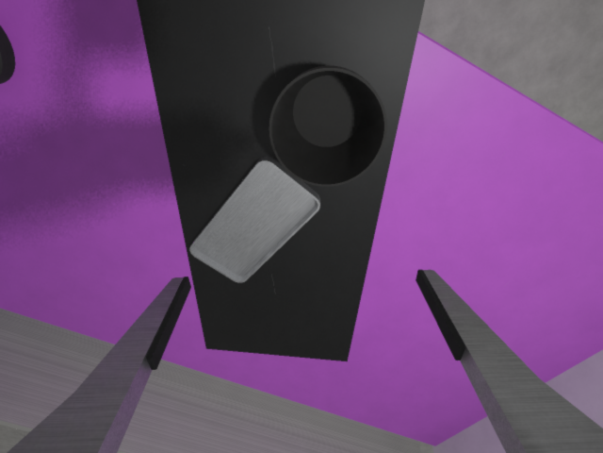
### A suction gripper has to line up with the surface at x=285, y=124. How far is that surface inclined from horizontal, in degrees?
76

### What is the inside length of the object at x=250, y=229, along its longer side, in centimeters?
20

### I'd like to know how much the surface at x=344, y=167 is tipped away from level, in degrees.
84

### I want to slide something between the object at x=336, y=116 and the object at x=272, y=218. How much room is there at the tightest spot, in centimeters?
4

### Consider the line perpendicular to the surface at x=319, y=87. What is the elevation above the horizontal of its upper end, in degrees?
90

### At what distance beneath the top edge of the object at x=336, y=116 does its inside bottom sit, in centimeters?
8

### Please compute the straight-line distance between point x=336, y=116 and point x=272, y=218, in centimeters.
17

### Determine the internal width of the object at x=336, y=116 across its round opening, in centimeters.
11

